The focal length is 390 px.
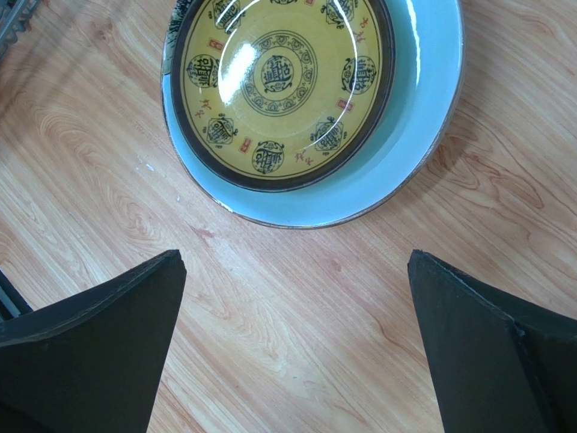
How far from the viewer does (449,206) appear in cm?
24.5

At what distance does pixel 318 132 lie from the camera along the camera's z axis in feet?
0.799

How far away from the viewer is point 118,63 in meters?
0.331

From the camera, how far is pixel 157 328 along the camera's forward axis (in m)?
0.123

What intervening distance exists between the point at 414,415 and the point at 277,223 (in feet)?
0.539

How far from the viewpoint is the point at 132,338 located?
0.105 meters

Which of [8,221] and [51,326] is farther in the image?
[8,221]

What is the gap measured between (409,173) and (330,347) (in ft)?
0.468

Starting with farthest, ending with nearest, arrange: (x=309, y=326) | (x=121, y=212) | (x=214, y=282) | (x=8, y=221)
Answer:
(x=8, y=221) > (x=121, y=212) > (x=214, y=282) > (x=309, y=326)

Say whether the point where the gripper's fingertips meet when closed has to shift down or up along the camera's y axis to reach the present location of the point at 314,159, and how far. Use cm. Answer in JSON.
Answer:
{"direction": "up", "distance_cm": 5.3}

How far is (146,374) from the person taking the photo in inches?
4.53

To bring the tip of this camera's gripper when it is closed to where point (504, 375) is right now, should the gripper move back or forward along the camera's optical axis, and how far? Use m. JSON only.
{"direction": "back", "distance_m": 0.071}

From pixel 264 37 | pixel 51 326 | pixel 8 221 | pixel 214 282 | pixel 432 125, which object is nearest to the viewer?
pixel 51 326

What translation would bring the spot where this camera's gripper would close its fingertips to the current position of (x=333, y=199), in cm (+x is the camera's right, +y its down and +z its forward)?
(2.5, -2.7, 8.8)

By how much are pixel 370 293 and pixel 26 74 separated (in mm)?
377

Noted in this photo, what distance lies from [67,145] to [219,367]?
0.245m

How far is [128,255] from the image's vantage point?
347 mm

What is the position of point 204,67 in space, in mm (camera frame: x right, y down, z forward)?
(-58, -104, 269)

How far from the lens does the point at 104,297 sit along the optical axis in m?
0.098

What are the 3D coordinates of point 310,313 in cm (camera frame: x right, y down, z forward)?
(1.7, 7.2, 28.8)

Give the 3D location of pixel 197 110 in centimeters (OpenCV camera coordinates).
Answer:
(-6.3, -7.4, 27.2)

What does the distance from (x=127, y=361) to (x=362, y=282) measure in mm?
193

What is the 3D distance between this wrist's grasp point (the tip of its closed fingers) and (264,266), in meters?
0.152

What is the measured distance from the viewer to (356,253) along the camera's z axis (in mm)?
271

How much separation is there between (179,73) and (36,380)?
0.787ft

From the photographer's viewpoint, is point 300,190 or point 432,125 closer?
point 432,125

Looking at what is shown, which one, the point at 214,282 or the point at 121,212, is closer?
the point at 214,282
